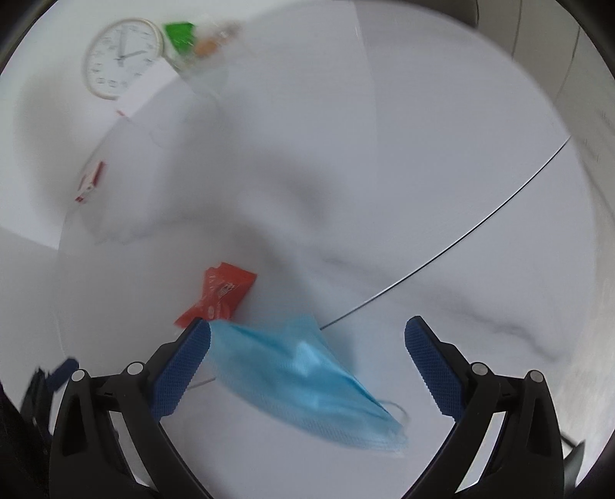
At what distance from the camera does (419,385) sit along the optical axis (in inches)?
5.40

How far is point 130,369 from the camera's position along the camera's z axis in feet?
0.19

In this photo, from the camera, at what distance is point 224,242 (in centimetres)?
21.4

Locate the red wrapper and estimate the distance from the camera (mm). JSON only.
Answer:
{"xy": [221, 296], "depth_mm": 178}

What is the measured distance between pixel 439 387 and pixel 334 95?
28.7cm

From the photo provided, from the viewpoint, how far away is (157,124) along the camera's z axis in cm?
35.3

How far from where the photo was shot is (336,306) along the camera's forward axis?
0.17 m

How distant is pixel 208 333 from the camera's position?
10.1 centimetres

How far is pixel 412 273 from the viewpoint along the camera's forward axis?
0.16 metres

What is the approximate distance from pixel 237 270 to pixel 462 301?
0.595 feet

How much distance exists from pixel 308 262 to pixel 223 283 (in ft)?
0.23

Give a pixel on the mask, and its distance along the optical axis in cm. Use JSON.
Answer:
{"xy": [308, 376], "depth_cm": 9.9}

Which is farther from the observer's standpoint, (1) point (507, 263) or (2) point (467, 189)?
(2) point (467, 189)

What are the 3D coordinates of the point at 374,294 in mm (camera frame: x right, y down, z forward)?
(49, 30, 165)

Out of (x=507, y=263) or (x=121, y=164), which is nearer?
(x=507, y=263)

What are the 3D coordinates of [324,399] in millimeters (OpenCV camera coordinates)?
(8, 68, 95)

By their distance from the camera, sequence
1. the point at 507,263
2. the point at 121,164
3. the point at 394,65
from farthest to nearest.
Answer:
the point at 121,164 > the point at 394,65 > the point at 507,263

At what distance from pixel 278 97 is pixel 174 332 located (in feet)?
1.00

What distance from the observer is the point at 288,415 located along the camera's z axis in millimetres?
97
